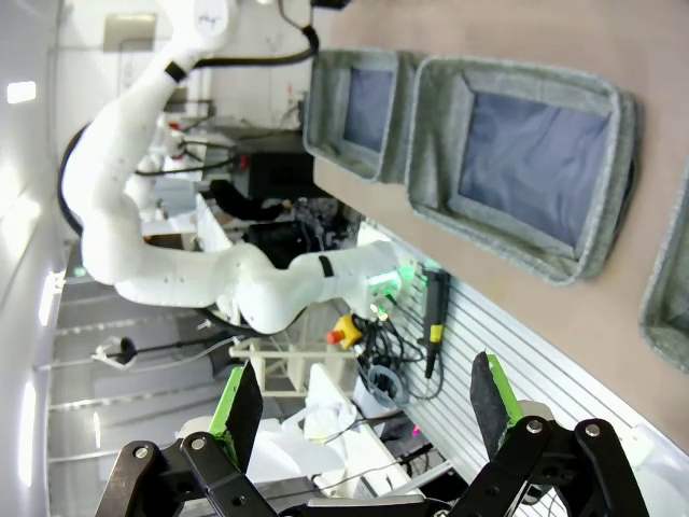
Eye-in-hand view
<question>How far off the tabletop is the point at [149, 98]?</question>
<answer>0.417 meters</answer>
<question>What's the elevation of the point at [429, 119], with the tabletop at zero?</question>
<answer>0.061 meters</answer>
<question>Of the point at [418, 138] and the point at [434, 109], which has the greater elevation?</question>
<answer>The point at [418, 138]</answer>
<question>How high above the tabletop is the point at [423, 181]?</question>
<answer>0.062 meters</answer>
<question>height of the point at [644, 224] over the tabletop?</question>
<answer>0.000 meters</answer>
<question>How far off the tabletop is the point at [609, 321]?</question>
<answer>0.000 meters</answer>
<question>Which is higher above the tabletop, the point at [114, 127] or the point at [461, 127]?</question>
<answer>The point at [114, 127]</answer>
